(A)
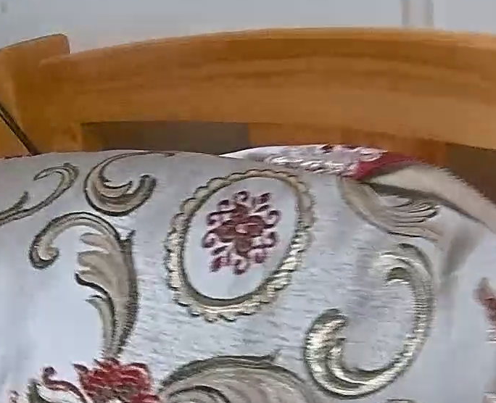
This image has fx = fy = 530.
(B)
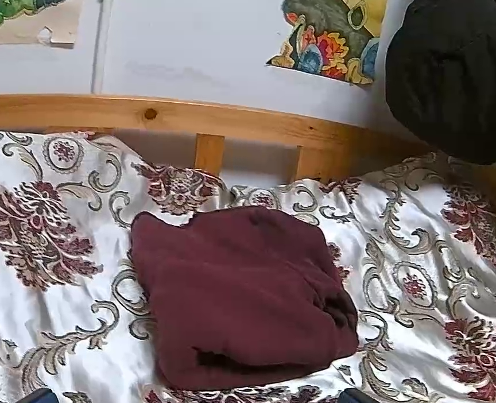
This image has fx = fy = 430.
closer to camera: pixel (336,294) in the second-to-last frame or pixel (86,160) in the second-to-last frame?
Pixel (336,294) in the second-to-last frame.
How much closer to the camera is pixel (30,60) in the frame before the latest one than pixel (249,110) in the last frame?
32.5 centimeters.
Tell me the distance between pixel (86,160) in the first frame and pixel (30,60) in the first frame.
19.9 centimeters.
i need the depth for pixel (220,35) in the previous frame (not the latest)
31.0 centimeters.
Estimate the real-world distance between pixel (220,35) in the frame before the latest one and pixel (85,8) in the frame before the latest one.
20.6 centimeters.
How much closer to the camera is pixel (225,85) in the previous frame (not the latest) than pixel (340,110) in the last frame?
53.7 centimeters.
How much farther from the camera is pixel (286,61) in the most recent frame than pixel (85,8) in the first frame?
35.0 centimeters.
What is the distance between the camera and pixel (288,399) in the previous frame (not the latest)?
20.9 centimeters.
